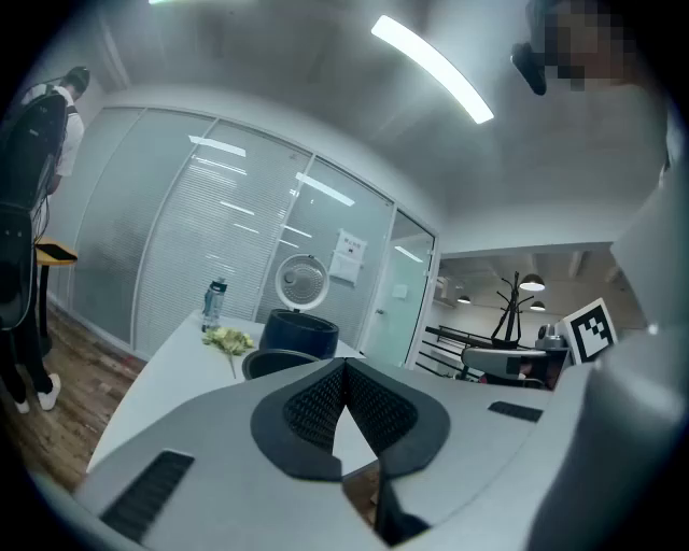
[request] Hey, which is nearer the camera, the point at 202,270 or the cooker near 295,329? Reply in plain English.
[reply] Comparing how far the point at 202,270 and the cooker near 295,329 are from the camera, the nearer is the cooker near 295,329.
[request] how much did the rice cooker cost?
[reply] can't tell from the photo
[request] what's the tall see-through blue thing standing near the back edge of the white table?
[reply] a water bottle
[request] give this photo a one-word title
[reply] workspace
[request] Along the viewing direction, how far away is the point at 373,127? Reply in plain English.
[reply] The image puts the point at 373,127 at a depth of 159 cm.
